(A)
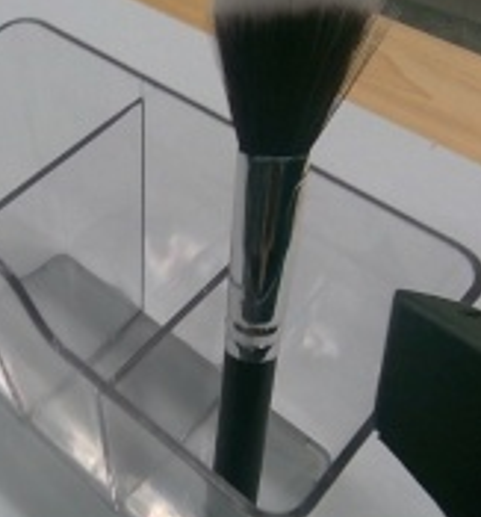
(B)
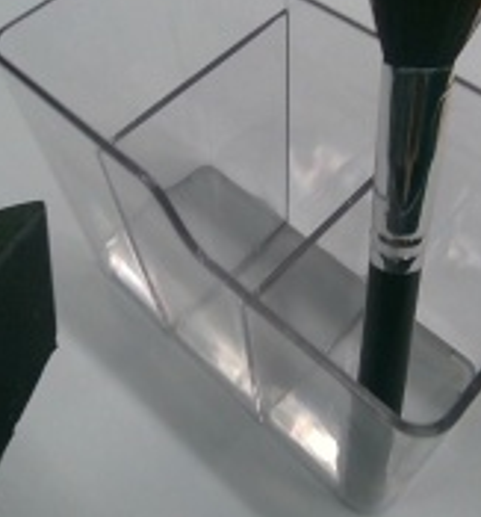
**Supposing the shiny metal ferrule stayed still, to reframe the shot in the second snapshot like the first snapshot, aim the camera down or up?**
Up.

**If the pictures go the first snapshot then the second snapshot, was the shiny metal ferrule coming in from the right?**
No.

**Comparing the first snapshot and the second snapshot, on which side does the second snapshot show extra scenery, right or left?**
Left.

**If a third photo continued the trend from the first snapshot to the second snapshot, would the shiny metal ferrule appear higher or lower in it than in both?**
Higher.

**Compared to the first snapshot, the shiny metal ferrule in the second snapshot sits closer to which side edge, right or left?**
Right.

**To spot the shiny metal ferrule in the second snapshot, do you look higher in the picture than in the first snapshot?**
Yes.

